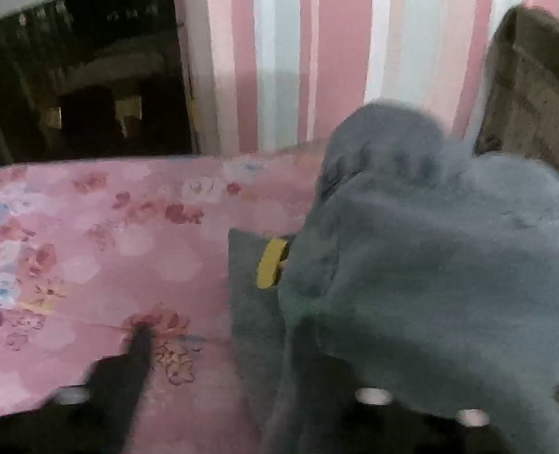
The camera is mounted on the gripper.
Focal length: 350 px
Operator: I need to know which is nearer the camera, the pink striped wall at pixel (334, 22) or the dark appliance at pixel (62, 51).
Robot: The dark appliance
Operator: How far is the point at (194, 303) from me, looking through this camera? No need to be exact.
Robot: 0.19 meters
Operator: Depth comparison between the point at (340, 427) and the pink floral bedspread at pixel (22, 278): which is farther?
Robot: The pink floral bedspread at pixel (22, 278)
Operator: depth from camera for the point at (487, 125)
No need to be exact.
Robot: 0.75 meters
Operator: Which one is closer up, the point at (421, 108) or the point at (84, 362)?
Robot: The point at (84, 362)
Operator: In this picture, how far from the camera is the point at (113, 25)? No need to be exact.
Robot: 0.34 meters
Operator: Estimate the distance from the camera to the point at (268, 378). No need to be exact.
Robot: 0.15 meters
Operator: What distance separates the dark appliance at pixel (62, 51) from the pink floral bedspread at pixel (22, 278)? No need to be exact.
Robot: 0.33 meters
